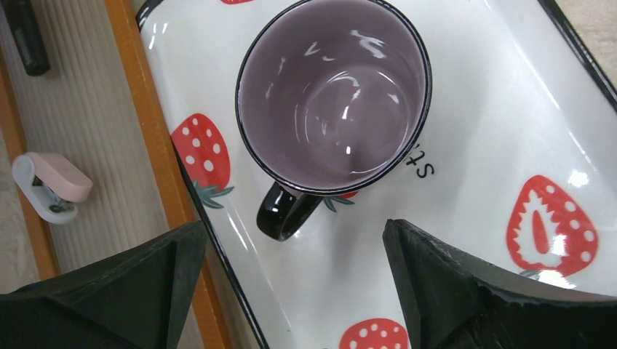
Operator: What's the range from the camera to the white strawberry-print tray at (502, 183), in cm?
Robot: It's 19.2 cm away.
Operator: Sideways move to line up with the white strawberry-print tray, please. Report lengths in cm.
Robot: From here, 12.5 cm to the right.
